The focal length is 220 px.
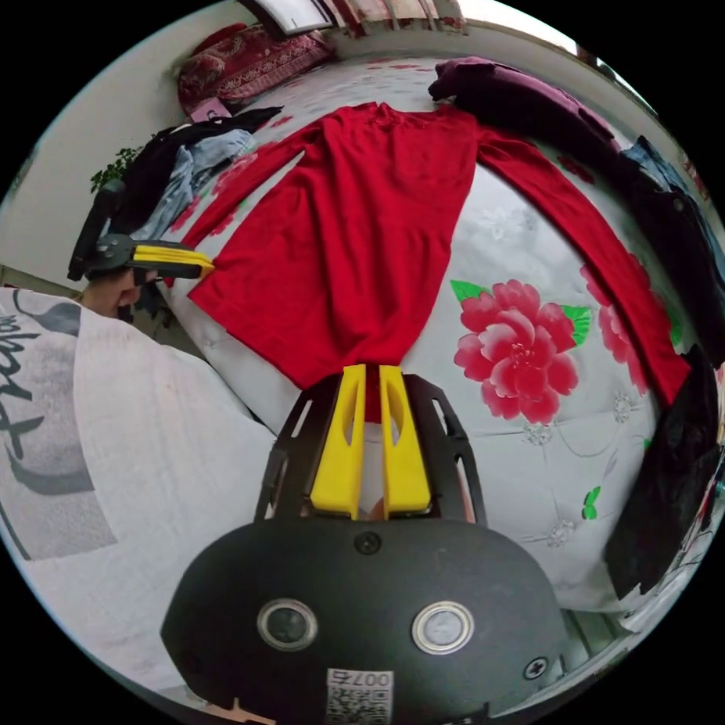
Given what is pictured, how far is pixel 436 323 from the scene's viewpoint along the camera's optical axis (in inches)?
8.78

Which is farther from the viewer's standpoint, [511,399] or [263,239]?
[263,239]

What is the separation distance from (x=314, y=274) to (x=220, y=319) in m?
0.155

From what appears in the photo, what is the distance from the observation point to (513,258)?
8.39 inches

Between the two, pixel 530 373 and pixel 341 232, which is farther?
pixel 341 232

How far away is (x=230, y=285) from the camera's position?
0.944 ft

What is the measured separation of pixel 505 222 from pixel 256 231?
376 mm

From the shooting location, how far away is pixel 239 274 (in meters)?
0.289

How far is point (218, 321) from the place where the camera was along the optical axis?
0.277 m

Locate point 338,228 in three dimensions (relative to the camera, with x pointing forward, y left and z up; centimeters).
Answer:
(25.9, 3.1, 17.7)

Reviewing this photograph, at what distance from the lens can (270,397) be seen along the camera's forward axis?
0.827 feet

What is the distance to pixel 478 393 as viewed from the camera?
0.658 ft

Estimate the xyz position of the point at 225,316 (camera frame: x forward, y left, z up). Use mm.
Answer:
(277, 197, 69)

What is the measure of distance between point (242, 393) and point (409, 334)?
22.6cm

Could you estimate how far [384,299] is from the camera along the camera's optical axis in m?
0.232

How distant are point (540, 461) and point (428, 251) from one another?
262 millimetres

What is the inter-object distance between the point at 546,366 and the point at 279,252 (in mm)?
368

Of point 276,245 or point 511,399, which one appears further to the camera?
point 276,245

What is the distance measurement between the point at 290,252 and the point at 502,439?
0.347 m

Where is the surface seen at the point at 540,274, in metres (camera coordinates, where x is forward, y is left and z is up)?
(0.202, -0.214, 0.108)

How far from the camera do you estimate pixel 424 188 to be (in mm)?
247
